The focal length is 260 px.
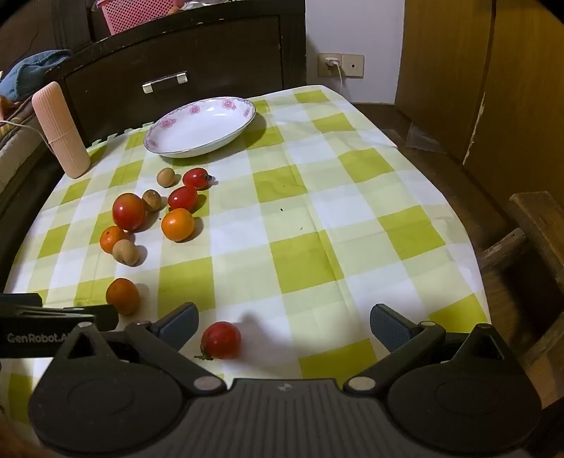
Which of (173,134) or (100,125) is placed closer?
(173,134)

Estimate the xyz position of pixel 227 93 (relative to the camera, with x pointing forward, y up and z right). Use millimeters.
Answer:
(446, 298, -113)

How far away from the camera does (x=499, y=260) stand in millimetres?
364

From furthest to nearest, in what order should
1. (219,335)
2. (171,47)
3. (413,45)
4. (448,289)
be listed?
(413,45) > (171,47) > (448,289) > (219,335)

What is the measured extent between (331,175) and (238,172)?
0.116 m

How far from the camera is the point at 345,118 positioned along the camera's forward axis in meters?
0.380

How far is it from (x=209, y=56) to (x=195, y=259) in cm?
39.1

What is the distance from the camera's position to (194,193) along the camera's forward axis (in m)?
0.277

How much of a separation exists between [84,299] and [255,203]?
219 millimetres

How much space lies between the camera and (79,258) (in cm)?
24.8

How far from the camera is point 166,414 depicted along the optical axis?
0.041m

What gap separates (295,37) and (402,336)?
0.506 metres

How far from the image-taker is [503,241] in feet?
1.119

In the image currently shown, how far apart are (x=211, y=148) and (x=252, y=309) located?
0.229 meters

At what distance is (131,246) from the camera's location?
0.766 ft

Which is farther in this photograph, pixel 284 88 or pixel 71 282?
pixel 284 88

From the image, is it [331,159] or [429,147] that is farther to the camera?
[429,147]

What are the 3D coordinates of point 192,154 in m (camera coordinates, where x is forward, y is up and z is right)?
(0.326, 0.122, -0.125)

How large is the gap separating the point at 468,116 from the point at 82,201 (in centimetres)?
88.3

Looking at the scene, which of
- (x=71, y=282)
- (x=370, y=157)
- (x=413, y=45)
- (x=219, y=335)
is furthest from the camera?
(x=413, y=45)

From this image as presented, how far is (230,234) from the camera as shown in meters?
0.260

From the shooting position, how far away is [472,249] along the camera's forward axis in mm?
235

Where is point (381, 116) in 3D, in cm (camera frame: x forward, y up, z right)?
(91.4, 51.8, 39.0)
